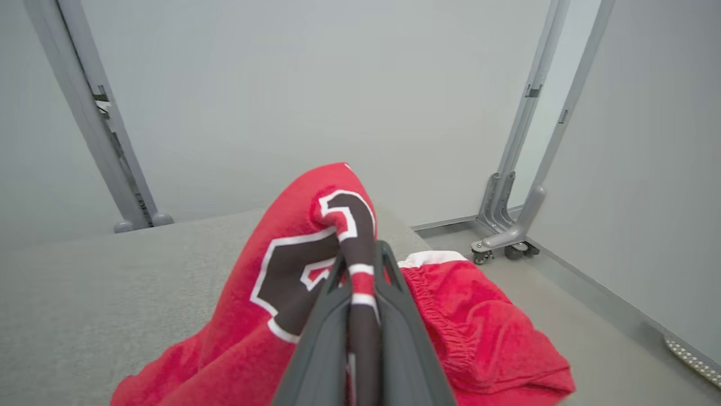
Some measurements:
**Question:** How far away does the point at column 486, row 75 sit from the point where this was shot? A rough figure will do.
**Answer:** 68 cm

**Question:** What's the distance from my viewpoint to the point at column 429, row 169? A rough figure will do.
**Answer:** 77 cm

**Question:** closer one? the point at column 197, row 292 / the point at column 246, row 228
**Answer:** The point at column 197, row 292

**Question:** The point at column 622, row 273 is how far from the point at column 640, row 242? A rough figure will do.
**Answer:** 8 cm

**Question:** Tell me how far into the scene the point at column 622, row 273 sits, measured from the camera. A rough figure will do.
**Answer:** 58 cm

